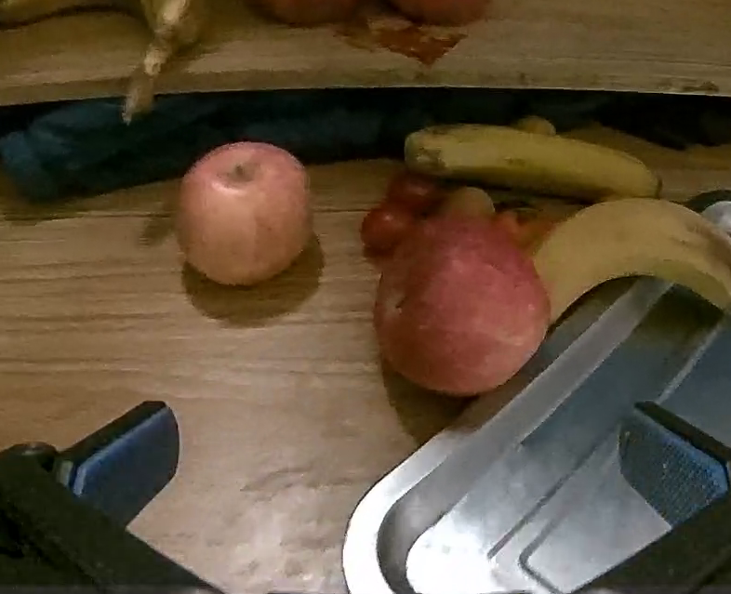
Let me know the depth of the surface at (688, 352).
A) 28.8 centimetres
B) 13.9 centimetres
A)
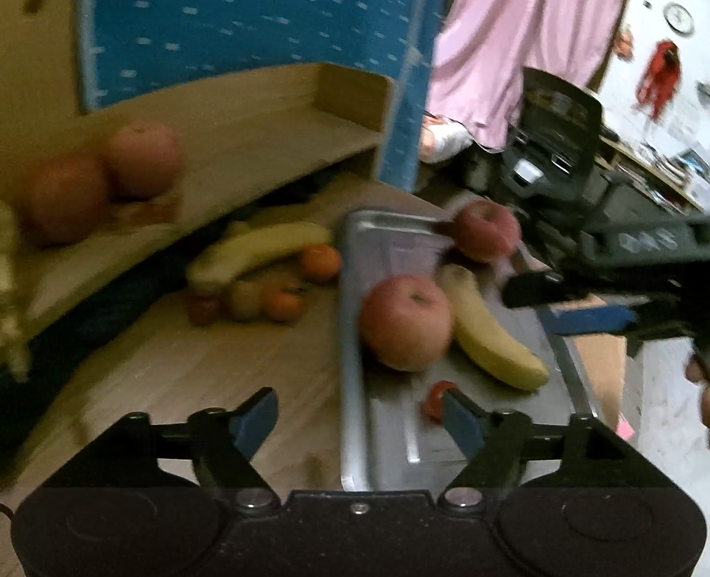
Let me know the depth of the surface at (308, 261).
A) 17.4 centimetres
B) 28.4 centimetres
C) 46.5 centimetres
B)
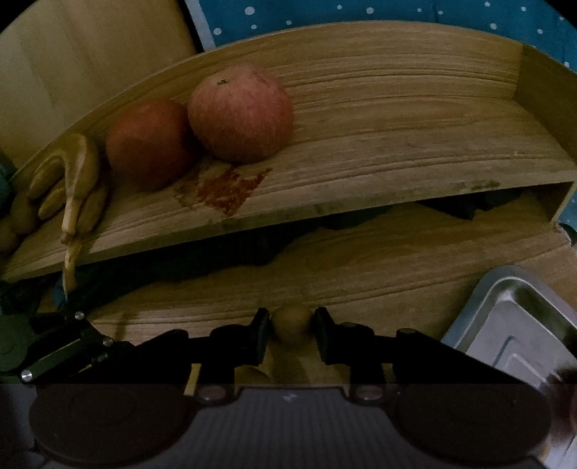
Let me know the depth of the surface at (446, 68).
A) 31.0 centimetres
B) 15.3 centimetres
B)
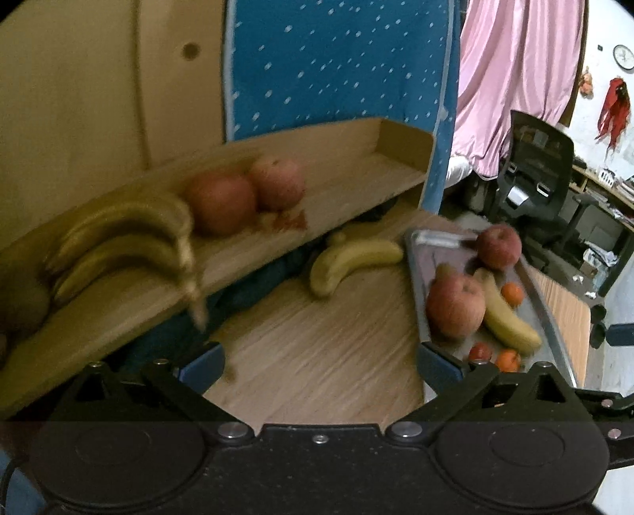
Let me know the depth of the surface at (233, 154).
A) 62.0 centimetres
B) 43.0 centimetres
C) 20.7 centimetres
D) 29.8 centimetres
D)
